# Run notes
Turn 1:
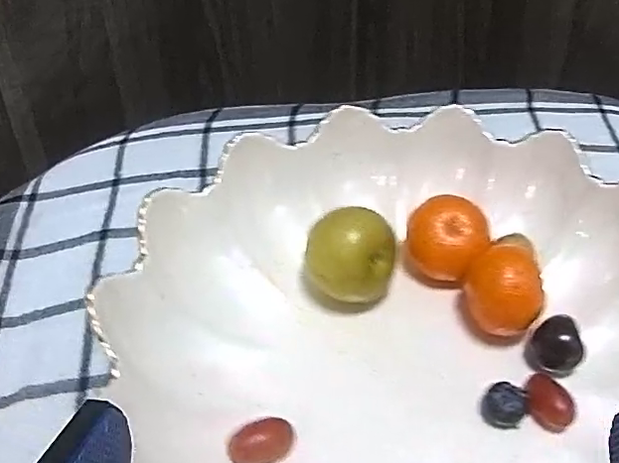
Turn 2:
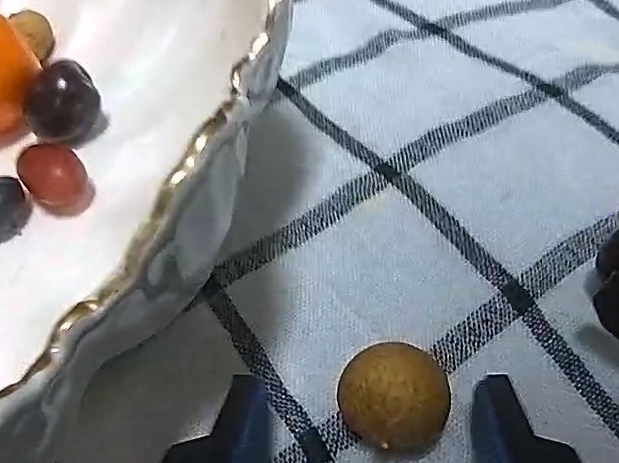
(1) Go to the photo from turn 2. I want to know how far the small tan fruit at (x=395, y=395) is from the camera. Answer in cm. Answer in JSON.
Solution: {"value_cm": 11.4}
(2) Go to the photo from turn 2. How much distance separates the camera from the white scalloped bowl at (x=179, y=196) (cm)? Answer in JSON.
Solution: {"value_cm": 8.3}
